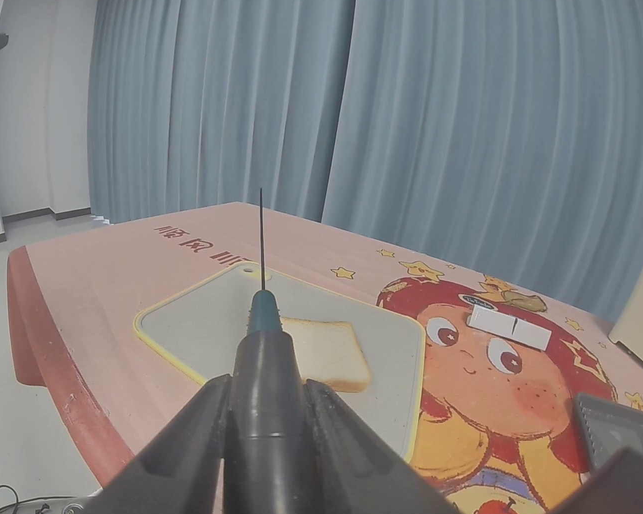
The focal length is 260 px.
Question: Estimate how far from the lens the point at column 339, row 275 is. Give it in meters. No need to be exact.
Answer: Its depth is about 0.39 metres.

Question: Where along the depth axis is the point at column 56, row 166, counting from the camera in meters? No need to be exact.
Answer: It's roughly 1.86 metres from the lens.

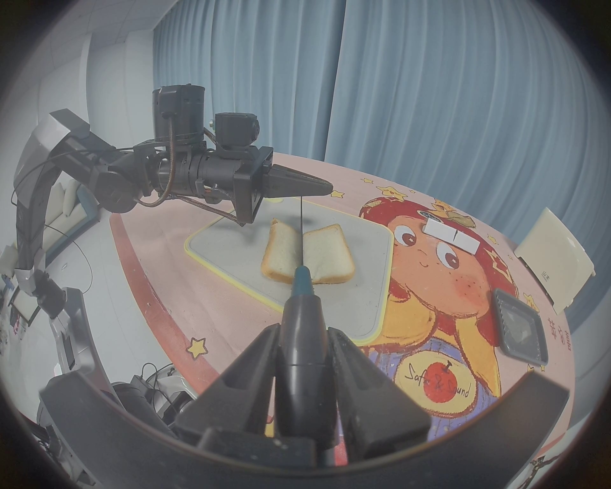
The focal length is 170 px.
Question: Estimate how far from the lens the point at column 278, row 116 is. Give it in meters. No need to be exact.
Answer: Its depth is about 0.99 metres.

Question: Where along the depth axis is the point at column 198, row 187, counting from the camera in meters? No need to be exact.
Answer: It's roughly 0.14 metres from the lens.

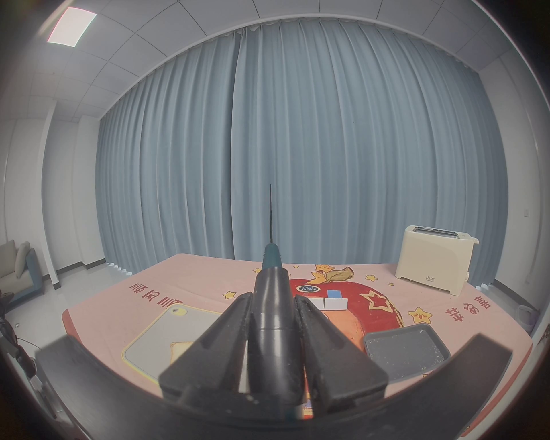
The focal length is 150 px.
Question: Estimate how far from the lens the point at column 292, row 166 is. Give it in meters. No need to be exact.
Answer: Its depth is about 0.98 metres.

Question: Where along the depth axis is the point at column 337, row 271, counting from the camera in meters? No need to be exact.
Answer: It's roughly 0.48 metres from the lens.

